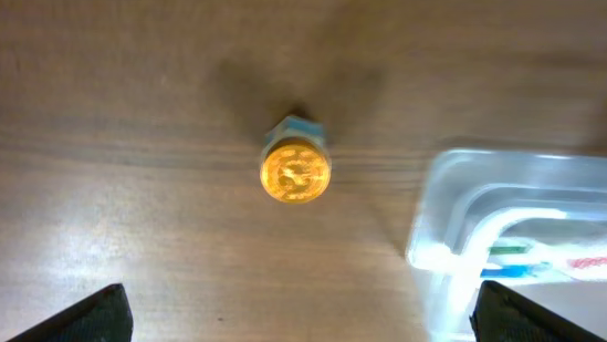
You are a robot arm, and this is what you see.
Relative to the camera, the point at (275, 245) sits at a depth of 29.5 cm.
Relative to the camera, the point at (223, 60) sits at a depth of 23.4 cm.
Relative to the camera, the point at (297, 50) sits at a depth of 23.2 cm.
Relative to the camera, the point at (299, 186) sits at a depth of 21.5 cm.
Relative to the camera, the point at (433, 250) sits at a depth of 29.9 cm.
